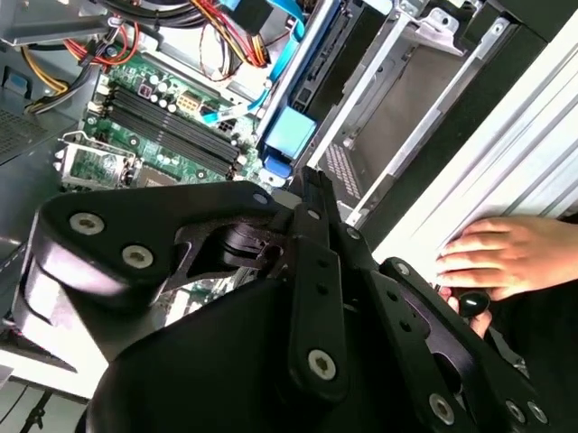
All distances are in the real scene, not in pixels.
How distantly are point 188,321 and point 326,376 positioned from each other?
0.03 meters

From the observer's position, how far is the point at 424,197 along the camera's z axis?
41.4 centimetres

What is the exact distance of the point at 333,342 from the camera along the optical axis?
0.07 meters

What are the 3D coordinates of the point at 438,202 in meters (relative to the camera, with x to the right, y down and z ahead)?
(0.177, -0.014, 0.418)

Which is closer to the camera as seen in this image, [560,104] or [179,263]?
[179,263]

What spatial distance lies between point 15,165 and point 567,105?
51.5 cm

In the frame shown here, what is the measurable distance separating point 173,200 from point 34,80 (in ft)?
1.16

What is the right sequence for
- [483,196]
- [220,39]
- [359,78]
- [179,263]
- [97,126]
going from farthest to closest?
[483,196] → [97,126] → [220,39] → [359,78] → [179,263]

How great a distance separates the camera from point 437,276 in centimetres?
45.7

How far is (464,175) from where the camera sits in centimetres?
40.0

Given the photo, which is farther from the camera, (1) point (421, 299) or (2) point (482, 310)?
(2) point (482, 310)

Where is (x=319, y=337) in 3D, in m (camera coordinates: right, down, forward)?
(0.006, 0.024, 0.071)

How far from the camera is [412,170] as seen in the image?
0.21 meters

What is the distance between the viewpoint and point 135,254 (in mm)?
71

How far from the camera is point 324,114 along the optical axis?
212 millimetres

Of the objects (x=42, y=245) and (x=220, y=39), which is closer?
(x=42, y=245)

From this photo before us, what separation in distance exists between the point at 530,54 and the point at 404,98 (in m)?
0.12

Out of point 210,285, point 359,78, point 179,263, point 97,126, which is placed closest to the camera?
point 179,263

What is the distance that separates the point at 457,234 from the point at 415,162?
0.28m

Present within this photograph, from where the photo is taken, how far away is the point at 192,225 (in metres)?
0.09

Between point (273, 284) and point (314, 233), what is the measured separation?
0.095 feet

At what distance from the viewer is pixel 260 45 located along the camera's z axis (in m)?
0.27

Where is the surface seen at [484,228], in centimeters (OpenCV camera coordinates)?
(22.9, 1.6, 41.4)
